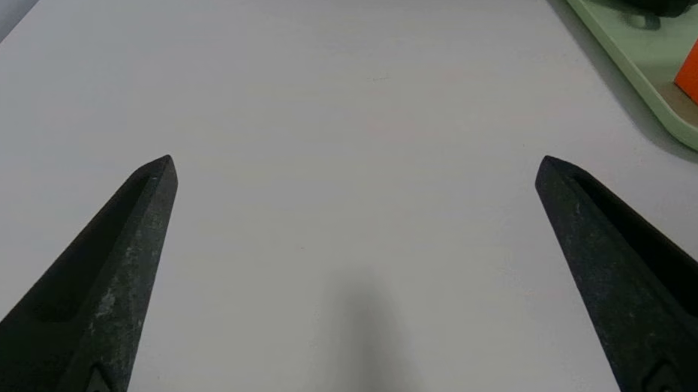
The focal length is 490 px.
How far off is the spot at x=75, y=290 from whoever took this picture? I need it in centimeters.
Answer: Roughly 7.6 centimeters
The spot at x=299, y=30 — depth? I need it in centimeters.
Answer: Roughly 35.3 centimeters
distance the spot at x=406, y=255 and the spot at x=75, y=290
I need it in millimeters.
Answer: Roughly 164 millimeters
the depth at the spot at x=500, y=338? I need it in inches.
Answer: Roughly 7.8 inches
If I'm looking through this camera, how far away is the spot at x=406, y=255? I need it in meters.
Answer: Roughly 0.223 meters
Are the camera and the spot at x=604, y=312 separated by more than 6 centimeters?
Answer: Yep
